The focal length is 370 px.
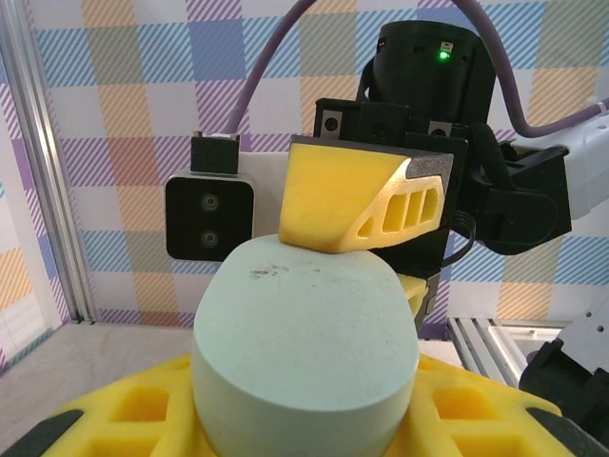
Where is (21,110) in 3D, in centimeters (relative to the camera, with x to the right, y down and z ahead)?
(-47.5, -20.3, 63.2)

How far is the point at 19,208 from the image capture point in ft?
2.113

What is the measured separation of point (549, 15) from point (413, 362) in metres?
0.671

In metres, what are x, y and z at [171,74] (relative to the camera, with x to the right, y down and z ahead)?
(-0.212, -0.258, 0.618)

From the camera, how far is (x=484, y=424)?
0.058 m

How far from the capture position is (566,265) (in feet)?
2.096

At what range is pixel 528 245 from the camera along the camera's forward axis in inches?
9.01

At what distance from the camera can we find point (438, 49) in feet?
0.650

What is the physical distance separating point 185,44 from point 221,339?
0.650 m

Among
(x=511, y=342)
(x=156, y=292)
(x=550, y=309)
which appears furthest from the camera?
(x=156, y=292)

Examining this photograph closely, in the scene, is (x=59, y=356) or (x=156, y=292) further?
(x=156, y=292)

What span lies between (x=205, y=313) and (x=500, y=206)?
0.678 ft

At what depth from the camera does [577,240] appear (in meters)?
0.623

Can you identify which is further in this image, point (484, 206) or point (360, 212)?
point (484, 206)

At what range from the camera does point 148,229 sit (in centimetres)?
71.6

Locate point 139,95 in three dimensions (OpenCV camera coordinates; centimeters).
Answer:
(-27.3, -22.9, 63.5)

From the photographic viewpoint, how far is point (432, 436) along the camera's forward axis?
0.055 meters

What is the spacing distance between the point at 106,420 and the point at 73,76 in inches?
29.05

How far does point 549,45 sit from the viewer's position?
545mm

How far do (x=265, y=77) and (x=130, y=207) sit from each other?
13.70 inches

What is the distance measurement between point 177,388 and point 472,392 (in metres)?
0.055

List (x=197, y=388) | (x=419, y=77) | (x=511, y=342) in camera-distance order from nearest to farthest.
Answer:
1. (x=197, y=388)
2. (x=419, y=77)
3. (x=511, y=342)

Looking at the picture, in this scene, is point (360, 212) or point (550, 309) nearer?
point (360, 212)
